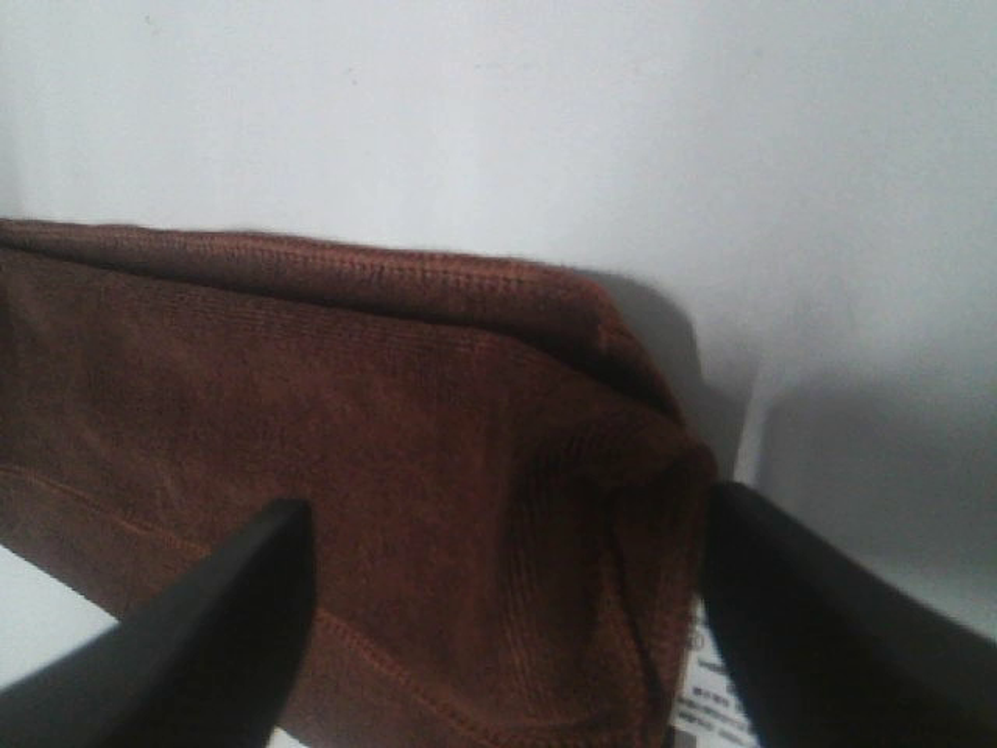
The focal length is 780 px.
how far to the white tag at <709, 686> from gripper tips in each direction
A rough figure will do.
0.04 m to the right, 0.04 m down, 0.01 m forward.
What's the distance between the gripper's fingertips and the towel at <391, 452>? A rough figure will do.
0.05 m.
